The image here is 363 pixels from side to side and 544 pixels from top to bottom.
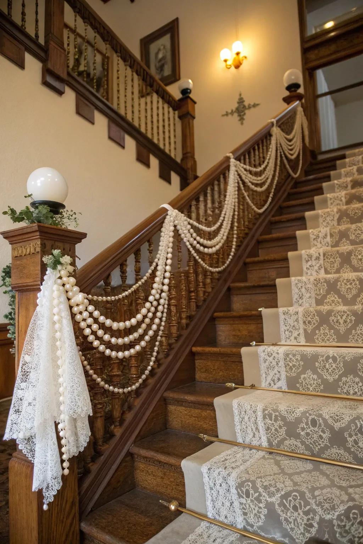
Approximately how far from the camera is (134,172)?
3398 mm

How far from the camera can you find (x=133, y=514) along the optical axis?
122 centimetres

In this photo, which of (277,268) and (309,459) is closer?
(309,459)

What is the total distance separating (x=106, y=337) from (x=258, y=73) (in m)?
4.64

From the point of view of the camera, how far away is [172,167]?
13.0ft

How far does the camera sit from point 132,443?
4.70ft

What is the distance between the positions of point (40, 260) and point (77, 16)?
18.5 ft

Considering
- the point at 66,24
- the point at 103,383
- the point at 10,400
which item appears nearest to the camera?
the point at 103,383

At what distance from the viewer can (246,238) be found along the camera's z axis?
2.49 metres

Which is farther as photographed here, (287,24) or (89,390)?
(287,24)

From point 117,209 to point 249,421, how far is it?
7.63 feet

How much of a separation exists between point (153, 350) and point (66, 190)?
85 cm

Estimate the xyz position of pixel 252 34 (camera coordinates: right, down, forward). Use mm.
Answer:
(950, -3182, 4766)

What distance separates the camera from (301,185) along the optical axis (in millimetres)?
3389

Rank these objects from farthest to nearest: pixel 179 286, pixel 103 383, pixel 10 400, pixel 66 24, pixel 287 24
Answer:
1. pixel 287 24
2. pixel 66 24
3. pixel 10 400
4. pixel 179 286
5. pixel 103 383

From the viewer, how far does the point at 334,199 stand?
8.50ft

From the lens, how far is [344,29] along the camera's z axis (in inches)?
165

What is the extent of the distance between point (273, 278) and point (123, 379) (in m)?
1.13

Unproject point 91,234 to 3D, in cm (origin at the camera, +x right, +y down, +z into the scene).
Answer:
(-73, -31, 291)

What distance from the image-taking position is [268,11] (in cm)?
464

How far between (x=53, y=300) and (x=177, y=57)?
5.42m

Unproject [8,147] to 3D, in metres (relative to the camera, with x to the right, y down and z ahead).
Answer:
(-1.15, -0.82, 2.37)

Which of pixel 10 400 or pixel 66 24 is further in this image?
pixel 66 24
